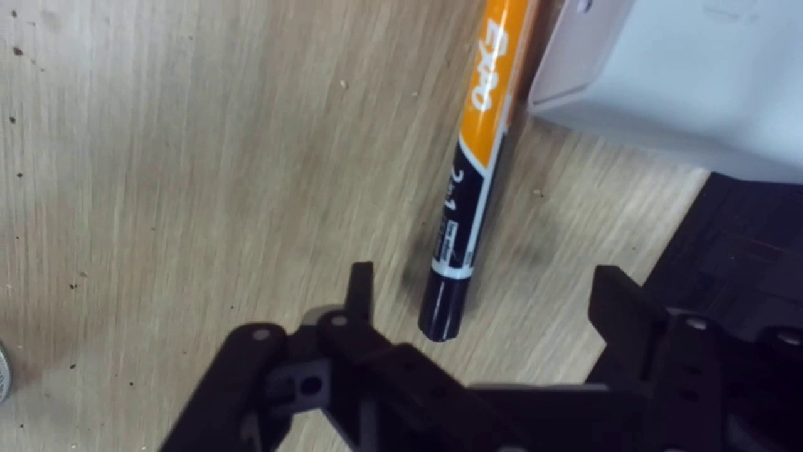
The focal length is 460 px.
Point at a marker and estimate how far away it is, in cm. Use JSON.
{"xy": [467, 195], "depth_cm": 15.1}
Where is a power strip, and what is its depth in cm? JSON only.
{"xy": [677, 81], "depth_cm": 9.8}
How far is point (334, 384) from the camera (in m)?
0.117
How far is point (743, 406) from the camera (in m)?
0.116
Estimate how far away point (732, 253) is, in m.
1.020
